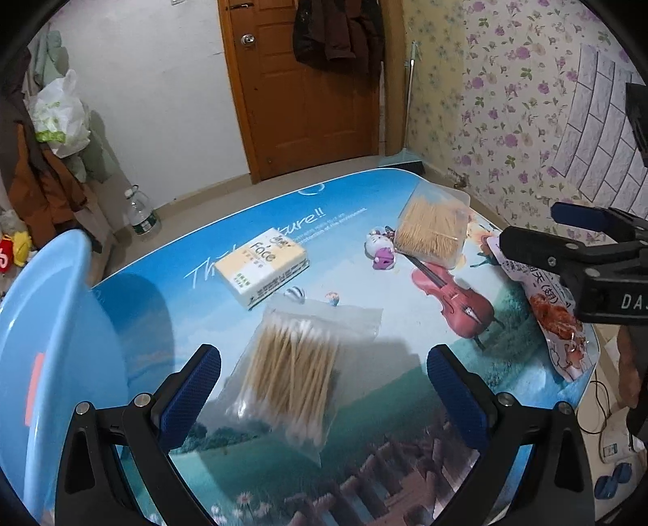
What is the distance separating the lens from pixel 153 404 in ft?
0.195

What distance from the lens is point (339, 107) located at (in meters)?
1.287

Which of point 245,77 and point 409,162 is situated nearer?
point 245,77

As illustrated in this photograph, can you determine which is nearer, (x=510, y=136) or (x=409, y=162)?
(x=510, y=136)

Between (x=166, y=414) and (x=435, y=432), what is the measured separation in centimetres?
13.4

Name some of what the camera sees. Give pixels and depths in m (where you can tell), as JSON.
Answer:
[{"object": "blue basin", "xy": [44, 323]}, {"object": "yellow-and-white tissue pack", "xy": [263, 266], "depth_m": 0.179}]

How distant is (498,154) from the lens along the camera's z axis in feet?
2.742

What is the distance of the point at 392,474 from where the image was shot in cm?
9.8

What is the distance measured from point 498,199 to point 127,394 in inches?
53.90

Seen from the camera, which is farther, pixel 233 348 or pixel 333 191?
pixel 333 191

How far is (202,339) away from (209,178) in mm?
1443

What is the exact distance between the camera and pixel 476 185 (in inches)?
41.20

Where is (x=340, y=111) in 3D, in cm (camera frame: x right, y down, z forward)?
(10.5, -100.9, 130.7)

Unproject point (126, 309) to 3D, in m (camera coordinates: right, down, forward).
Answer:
(-0.197, 0.036, 0.190)

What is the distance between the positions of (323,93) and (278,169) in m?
0.566

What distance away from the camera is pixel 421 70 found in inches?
38.17

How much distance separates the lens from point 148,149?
1.001 meters

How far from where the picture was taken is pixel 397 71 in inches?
40.47
